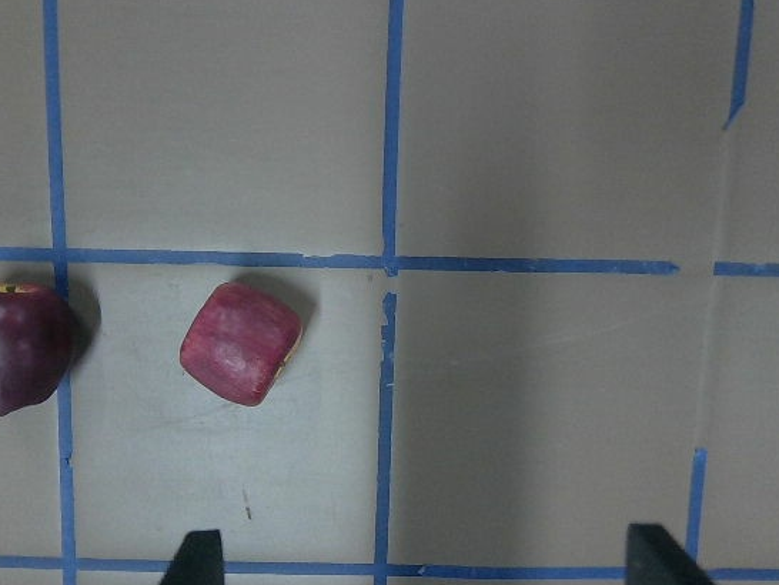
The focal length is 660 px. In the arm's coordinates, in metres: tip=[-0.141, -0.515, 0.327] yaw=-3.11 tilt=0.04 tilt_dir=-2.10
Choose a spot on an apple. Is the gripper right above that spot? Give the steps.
Apple: pixel (9, 333)
Spot straight below the gripper: (381, 345)
Offset right in the picture ≈ -0.239 m
Offset up in the picture ≈ 0.022 m
Picture right, in the arm's axes = (cos(yaw), sin(yaw)) = (cos(-3.11), sin(-3.11)) = (-1.000, -0.032)
Picture up, in the arm's axes = (-sin(yaw), cos(yaw)) = (0.032, -1.000)
Move = offset right × picture right + offset up × picture up = -0.239 × (-1.000, -0.032) + 0.022 × (0.032, -1.000) = (0.240, -0.014) m
Goal = tip + move = (-0.141, -0.515) + (0.240, -0.014) = (0.099, -0.529) m
Distance to move = √(0.240² + (-0.014)²) = 0.240 m
Lined up (within 0.02 m)? 0.240 ≥ 0.02, so no
